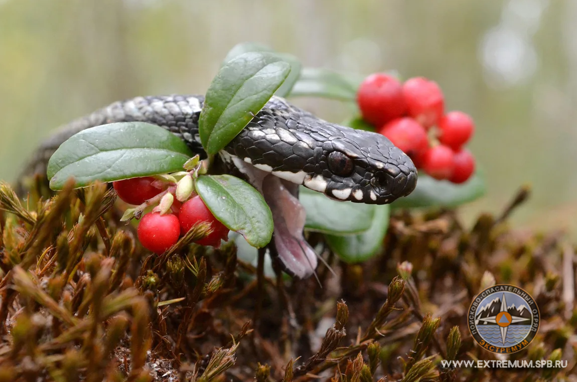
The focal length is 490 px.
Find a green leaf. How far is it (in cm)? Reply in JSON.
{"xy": [116, 154], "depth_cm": 8.0}
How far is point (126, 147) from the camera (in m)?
0.082
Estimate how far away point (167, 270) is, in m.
0.079
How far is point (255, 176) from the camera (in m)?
0.089
